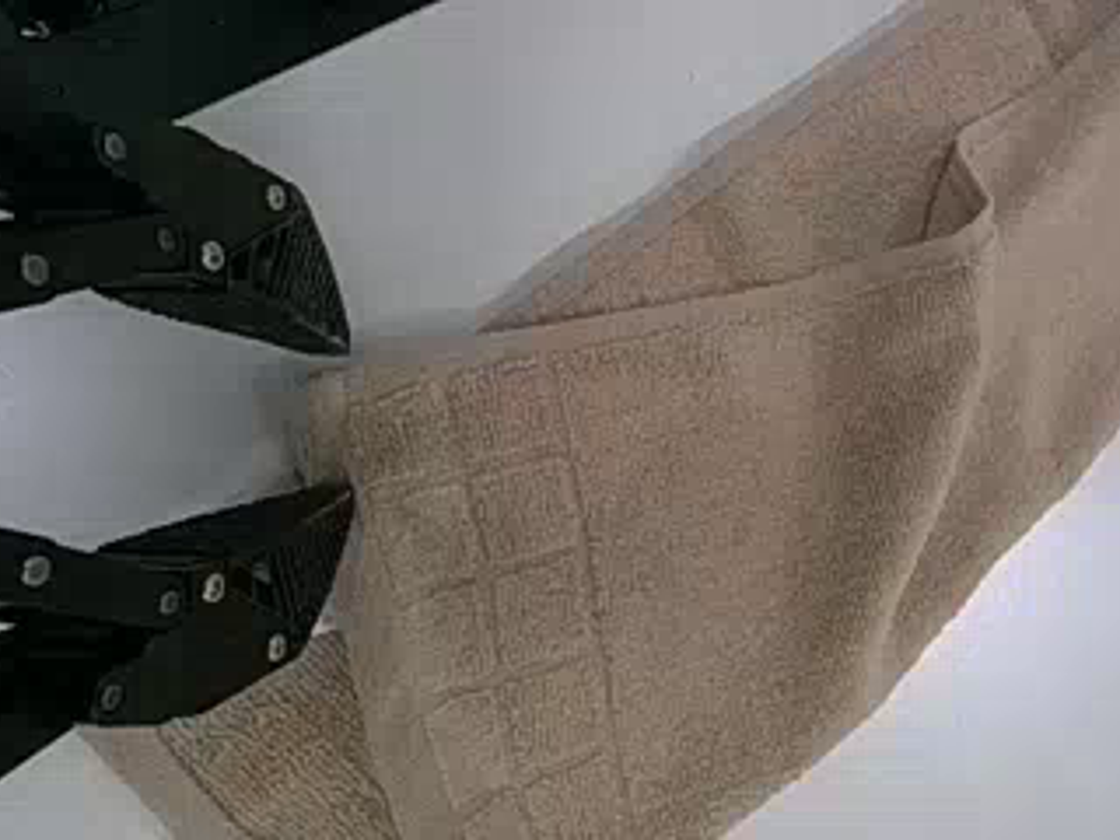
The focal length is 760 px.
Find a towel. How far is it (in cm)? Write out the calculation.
Position in the image: (701, 481)
Edges: (623, 220), (905, 671)
Apparent size = √((905 − 623)² + (671 − 220)²) = 532 px
Real size ≈ 18.4 cm
Depth = focal length × real size / apparent size = 760 × 18.4 / 532 = 26.3 cm
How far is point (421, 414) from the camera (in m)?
0.204
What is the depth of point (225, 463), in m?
0.194
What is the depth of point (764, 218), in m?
0.254
